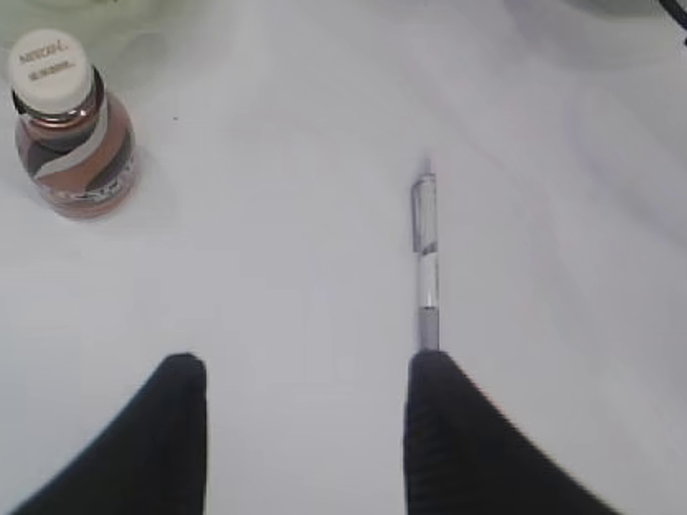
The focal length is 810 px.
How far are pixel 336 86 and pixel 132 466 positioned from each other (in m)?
0.447

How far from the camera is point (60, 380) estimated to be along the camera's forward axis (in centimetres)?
45.0

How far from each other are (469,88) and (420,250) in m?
0.117

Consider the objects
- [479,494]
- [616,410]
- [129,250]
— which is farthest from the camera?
[616,410]

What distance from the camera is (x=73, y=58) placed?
0.317 metres

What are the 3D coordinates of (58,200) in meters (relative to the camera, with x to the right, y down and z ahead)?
(-0.150, -0.030, 0.420)

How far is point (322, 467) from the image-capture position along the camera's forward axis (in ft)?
1.545

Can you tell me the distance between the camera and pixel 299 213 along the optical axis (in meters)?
0.495

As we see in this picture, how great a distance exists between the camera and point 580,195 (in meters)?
0.535

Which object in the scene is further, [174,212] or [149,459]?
[174,212]

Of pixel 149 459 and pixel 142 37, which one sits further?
pixel 142 37

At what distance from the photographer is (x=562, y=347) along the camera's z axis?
1.688ft

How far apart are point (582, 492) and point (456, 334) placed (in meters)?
0.421

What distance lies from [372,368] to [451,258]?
0.279 ft

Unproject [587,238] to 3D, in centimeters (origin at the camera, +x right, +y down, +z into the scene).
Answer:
(15.5, -1.3, 53.1)

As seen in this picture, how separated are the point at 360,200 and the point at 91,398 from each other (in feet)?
0.642

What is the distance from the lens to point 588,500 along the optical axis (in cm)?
8.4

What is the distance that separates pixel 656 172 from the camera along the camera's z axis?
550mm

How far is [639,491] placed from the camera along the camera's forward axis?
509 mm

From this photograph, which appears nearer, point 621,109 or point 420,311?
point 420,311

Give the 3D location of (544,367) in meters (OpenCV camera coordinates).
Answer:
(0.121, 0.066, 0.510)

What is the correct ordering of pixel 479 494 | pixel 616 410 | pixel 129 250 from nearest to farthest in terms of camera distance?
pixel 479 494 → pixel 129 250 → pixel 616 410

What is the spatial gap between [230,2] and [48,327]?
231 mm
